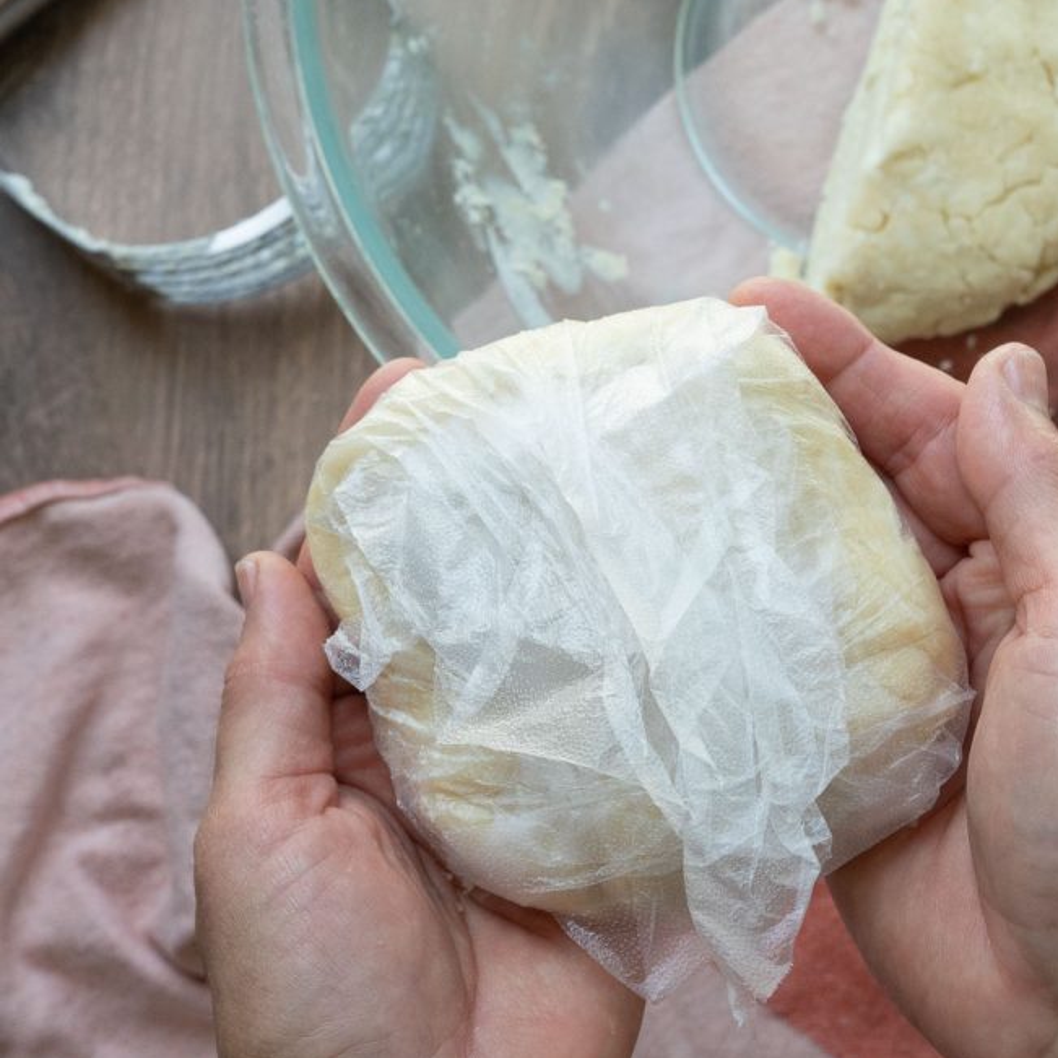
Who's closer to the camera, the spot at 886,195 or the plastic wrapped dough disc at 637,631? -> plastic wrapped dough disc at 637,631
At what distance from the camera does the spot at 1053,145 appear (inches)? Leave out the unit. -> 20.6
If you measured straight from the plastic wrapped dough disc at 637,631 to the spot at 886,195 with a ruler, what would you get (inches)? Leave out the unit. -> 6.5
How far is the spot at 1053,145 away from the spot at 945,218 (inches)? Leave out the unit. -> 1.2
